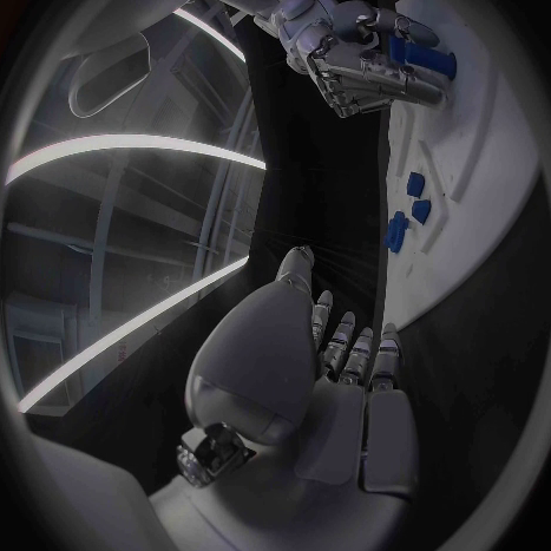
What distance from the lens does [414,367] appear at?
109 mm

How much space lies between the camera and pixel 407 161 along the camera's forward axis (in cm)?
16.9

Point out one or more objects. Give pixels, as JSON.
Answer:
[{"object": "blue peg", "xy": [421, 58]}]

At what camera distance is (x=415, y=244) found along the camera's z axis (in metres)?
0.143

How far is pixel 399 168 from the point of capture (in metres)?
0.192

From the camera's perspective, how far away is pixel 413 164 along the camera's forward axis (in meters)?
0.148

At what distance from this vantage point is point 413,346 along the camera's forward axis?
0.122 meters

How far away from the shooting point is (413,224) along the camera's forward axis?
14.6cm

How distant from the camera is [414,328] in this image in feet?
0.421
